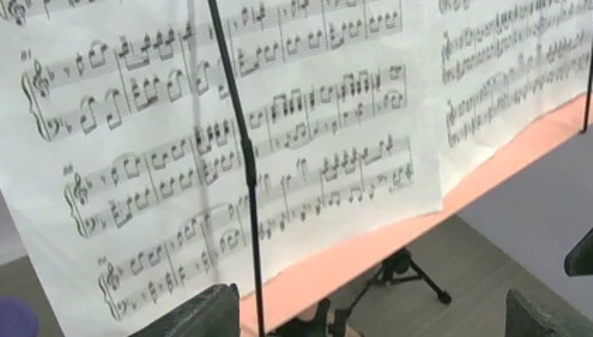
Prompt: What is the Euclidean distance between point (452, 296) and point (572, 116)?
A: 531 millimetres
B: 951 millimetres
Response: A

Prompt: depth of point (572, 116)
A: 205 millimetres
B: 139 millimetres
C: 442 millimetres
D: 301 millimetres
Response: C

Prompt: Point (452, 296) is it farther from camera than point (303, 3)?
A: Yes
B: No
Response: A

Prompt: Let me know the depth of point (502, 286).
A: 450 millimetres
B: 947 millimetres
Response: B

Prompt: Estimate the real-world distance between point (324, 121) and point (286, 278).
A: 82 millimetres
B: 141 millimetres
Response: A

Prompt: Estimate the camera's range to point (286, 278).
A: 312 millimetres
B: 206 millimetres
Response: A

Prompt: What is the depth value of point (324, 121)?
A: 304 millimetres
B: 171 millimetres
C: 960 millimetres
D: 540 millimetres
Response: A

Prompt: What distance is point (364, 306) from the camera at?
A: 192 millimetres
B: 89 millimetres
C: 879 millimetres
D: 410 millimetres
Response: C

